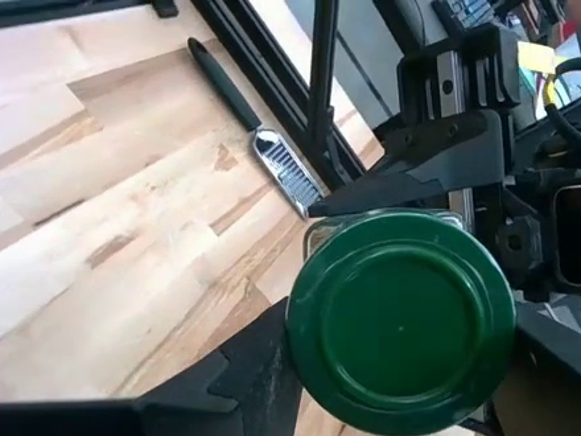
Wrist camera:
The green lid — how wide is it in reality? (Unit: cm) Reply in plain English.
The green lid has a width of 4.4 cm.
